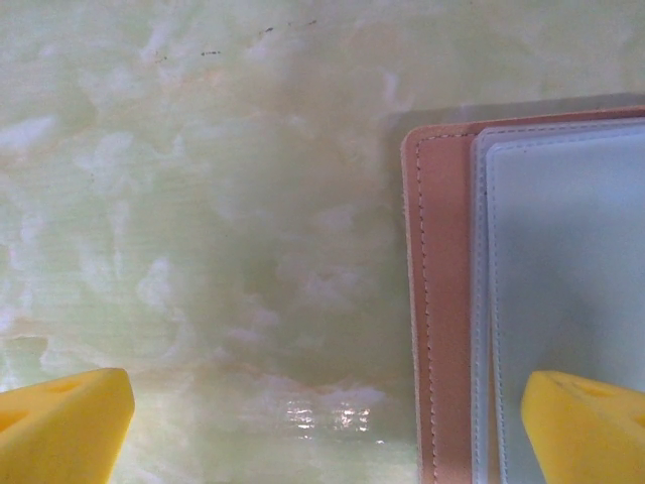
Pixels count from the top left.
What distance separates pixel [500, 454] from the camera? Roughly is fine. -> about 10 cm
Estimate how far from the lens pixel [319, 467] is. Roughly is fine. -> about 11 cm
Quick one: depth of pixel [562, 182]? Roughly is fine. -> about 9 cm
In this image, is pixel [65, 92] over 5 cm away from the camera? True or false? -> true
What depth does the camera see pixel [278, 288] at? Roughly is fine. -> about 11 cm
